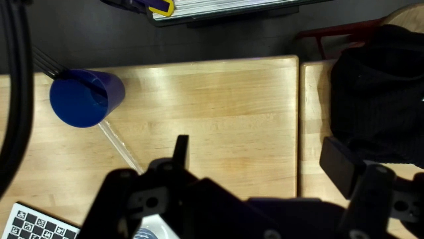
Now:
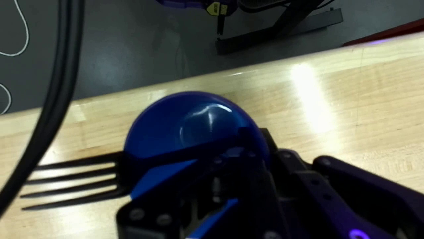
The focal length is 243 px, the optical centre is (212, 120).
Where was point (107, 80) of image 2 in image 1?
[84, 36]
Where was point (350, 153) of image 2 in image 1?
[188, 118]
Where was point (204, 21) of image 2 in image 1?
out of view
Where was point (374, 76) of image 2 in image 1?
[202, 79]
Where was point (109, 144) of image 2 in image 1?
hidden
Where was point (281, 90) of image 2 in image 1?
[153, 81]
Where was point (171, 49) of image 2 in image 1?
[144, 15]
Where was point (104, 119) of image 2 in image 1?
hidden
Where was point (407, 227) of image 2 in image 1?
on the gripper
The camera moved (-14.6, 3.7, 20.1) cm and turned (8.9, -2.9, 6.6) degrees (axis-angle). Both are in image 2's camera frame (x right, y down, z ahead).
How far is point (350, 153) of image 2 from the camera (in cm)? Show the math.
Same point in image 1: (188, 118)
Lens distortion: small
Without the rotation = (188, 118) rotated by (-8.9, 2.9, -6.6) degrees = (202, 158)
Parallax in x = 202 − 350 = -148 px
Pixels from centre = 202 − 212 = -10 px
Depth = (focal length × move right − pixels from centre × move ahead) ÷ parallax = (243 × (-14.6) − (-10) × 20.1) ÷ (-148) = (-3547.8 − (-201)) ÷ (-148) = -3346.8 ÷ (-148) = 22.6 cm
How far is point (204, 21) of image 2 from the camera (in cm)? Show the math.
Same point in image 1: out of view, so can't triangulate
Estimated depth ≈ 120.0 cm
